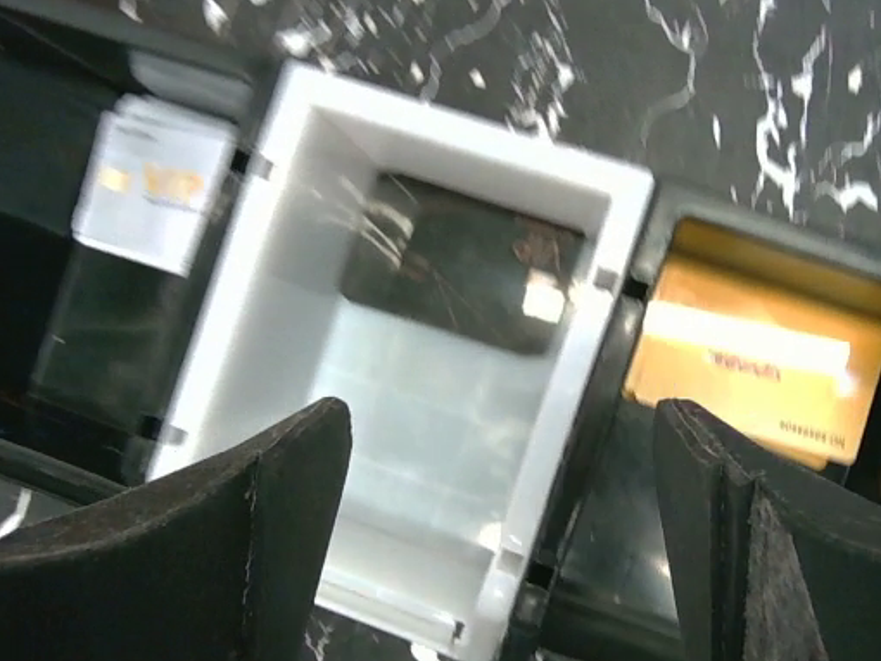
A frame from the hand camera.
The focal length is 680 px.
Splitting the picture with one vertical line so the gold card at [760, 354] and the dark card at [458, 259] land on different sides, which side gets the gold card at [760, 354]: left or right? right
Would sliding the gold card at [760, 354] leftward in the image start closing the horizontal gap to the dark card at [458, 259]? yes
